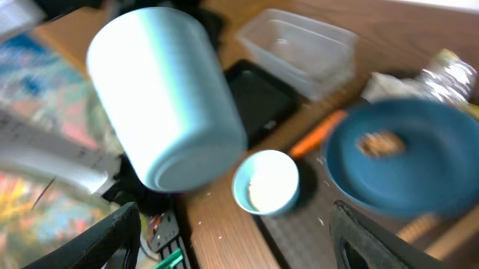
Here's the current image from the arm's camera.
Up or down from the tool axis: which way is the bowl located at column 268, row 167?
Down
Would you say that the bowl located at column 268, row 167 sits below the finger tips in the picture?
No
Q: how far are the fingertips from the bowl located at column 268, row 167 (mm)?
Approximately 373 millimetres
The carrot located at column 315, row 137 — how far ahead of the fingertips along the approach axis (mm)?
Approximately 341 millimetres
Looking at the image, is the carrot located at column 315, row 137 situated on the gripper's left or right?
Right
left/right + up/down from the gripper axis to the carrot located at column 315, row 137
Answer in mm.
144 millimetres to the right and 126 millimetres down
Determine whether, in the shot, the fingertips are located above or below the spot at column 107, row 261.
Above
